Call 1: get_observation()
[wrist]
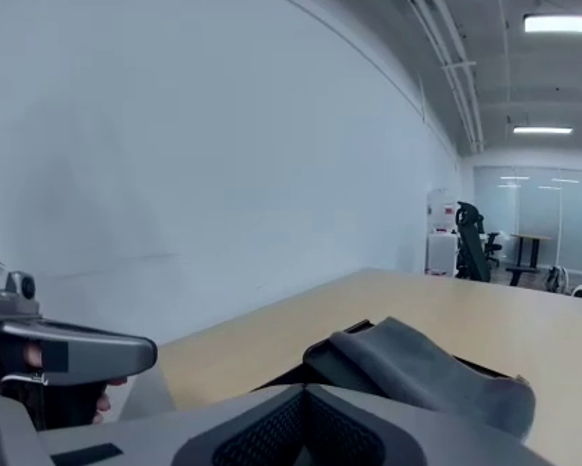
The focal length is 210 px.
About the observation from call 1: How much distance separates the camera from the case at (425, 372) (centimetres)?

I'd estimate 16.7 centimetres.

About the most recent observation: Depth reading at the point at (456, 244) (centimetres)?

172.3 centimetres, roughly.

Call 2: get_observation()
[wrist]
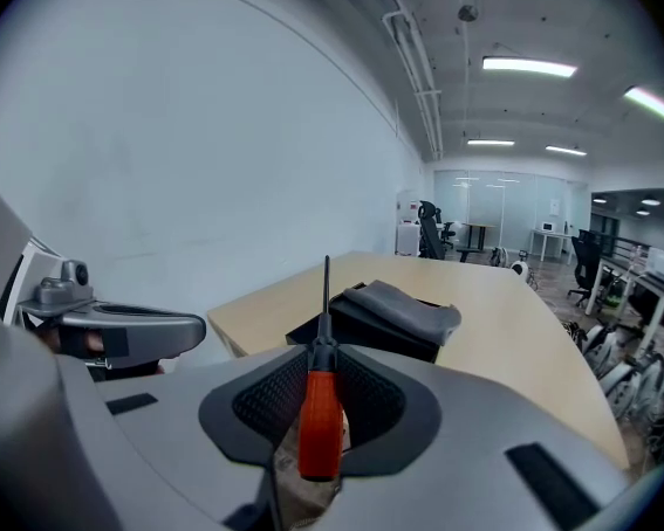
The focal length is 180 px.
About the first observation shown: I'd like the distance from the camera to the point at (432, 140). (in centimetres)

Depth: 212.8 centimetres.

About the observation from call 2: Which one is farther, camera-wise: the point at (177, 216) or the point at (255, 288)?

The point at (255, 288), by depth.

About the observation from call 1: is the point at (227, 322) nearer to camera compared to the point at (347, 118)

yes

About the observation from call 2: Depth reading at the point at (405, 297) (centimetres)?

Approximately 39.1 centimetres.

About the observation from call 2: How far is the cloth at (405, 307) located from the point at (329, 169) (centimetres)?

approx 90.9 centimetres

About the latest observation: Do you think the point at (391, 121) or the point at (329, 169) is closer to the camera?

The point at (329, 169) sits closer.

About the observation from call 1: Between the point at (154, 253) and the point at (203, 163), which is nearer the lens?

The point at (154, 253) is in front.

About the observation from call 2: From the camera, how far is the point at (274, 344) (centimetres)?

Close to 38.1 centimetres.

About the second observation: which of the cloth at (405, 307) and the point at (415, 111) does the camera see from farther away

Farther: the point at (415, 111)

